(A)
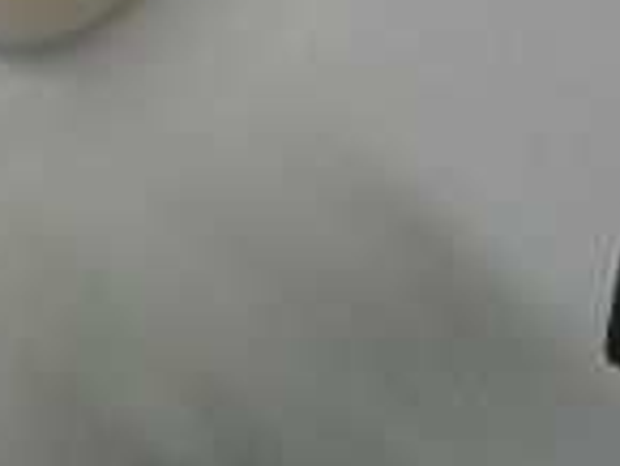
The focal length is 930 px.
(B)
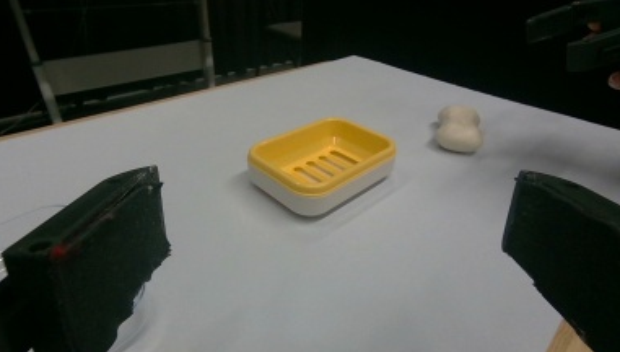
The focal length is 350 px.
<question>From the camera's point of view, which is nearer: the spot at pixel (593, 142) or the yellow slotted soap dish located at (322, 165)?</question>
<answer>the yellow slotted soap dish located at (322, 165)</answer>
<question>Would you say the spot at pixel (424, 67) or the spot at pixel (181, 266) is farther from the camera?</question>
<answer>the spot at pixel (424, 67)</answer>
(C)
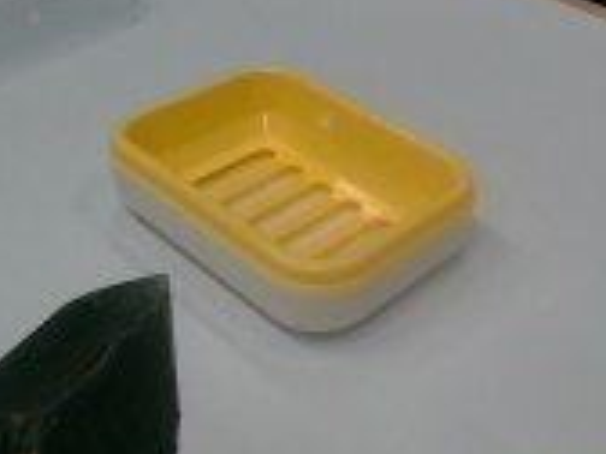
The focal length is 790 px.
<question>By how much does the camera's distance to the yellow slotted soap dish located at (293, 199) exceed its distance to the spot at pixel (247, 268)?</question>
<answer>about 5.4 cm</answer>
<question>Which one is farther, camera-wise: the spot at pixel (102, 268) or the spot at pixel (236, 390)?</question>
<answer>the spot at pixel (102, 268)</answer>
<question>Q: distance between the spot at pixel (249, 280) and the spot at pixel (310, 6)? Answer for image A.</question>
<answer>about 6.8 cm</answer>
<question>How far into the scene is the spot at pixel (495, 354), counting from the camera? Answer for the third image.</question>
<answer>about 26.9 cm</answer>
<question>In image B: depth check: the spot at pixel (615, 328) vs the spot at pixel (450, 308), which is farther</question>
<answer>the spot at pixel (450, 308)</answer>
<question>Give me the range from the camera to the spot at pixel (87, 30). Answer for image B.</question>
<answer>about 168.6 cm</answer>
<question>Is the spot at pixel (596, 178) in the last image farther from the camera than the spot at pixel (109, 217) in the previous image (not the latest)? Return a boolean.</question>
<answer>true</answer>
